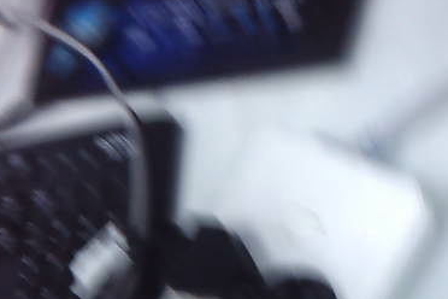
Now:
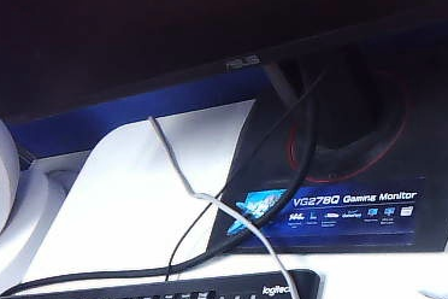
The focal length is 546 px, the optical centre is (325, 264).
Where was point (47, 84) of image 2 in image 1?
out of view
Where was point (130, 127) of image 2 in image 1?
out of view
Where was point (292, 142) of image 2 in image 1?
out of view
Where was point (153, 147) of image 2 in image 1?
out of view
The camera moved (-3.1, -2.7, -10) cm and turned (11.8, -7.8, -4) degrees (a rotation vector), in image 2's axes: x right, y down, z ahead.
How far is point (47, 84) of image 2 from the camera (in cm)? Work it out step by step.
Same point in image 1: out of view, so can't triangulate
Depth ≈ 46.3 cm
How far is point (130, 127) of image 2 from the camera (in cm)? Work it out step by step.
Same point in image 1: out of view, so can't triangulate
Depth ≈ 72.0 cm
